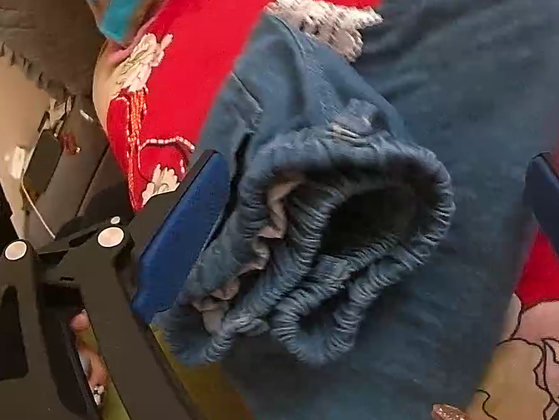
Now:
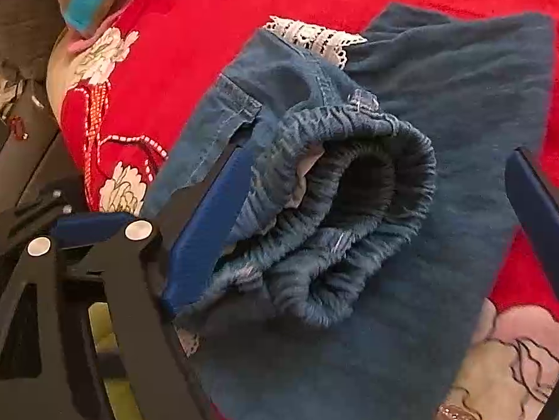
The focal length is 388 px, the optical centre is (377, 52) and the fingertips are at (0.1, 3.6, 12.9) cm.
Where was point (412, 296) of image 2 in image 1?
[431, 294]
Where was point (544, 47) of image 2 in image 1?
out of view
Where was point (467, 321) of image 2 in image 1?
[490, 319]
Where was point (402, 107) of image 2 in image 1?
[421, 80]
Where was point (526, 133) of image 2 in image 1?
[551, 101]
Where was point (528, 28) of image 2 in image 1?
out of view
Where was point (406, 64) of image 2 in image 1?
[423, 36]
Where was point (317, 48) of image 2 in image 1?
[327, 34]
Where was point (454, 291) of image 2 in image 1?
[475, 288]
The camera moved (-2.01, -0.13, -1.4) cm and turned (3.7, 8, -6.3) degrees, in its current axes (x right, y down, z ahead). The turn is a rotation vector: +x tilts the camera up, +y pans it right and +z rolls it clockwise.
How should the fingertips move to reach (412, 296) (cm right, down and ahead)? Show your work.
Same point in image 1: (431, 294)
Lens distortion: large, but it has little effect on this depth
With the camera's turn undone = (431, 294) rotated by (-3.7, -8, 6.3) degrees = (348, 331)
Disparity in x = 348 - 412 = -64 px
Pixels from centre = 348 - 377 = -29 px
Depth = (focal length * move right - pixels from centre * move ahead) / disparity = (388 * (-2.01) - (-29) * (-1.4)) / (-64) = (-779.88 - 40.6) / (-64) = -820.48 / (-64) = 12.8 cm
Right of the camera ≈ 1.3 cm
Down from the camera ≈ 9.5 cm
From the fingertips = (right, down, depth) - fingertips = (1.3, 9.5, 12.8) - (0.1, 3.6, 12.9) = (1.2, 5.9, -0.1) cm
Between the fingers? no
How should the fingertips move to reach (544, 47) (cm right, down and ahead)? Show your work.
Same point in image 1: out of view, so can't triangulate
Estimated depth ≈ 16.4 cm
Right of the camera ≈ 7.5 cm
Down from the camera ≈ -0.2 cm
From the fingertips = (right, down, depth) - fingertips = (7.5, -0.2, 16.4) - (0.1, 3.6, 12.9) = (7.4, -3.8, 3.5) cm
Between the fingers? no
